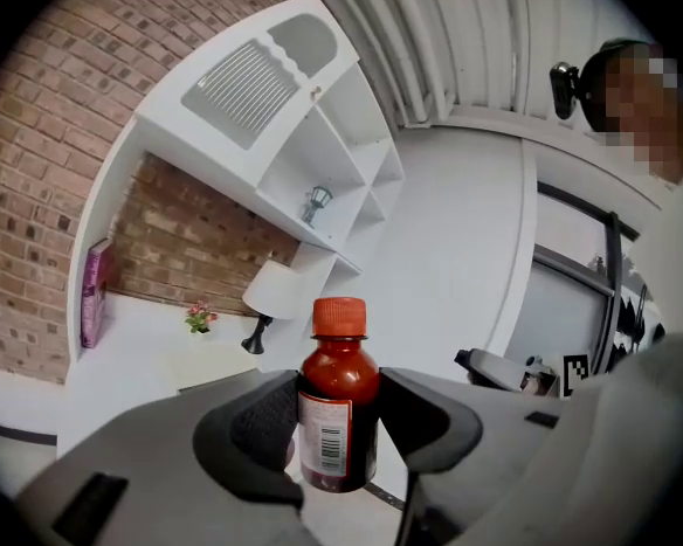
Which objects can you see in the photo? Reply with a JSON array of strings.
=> ["bottle", "gripper", "table lamp", "potted flowers", "book", "lantern", "shelving unit", "brick wall", "person"]
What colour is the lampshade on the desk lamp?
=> The lampshade is white.
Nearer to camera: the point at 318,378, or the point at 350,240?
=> The point at 318,378
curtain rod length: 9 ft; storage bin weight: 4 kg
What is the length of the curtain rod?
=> 9 ft
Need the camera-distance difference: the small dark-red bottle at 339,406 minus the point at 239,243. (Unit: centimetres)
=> -61.0 cm
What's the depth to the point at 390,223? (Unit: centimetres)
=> 116.0 cm
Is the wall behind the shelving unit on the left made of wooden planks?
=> No, the wall on the left is made of brick.
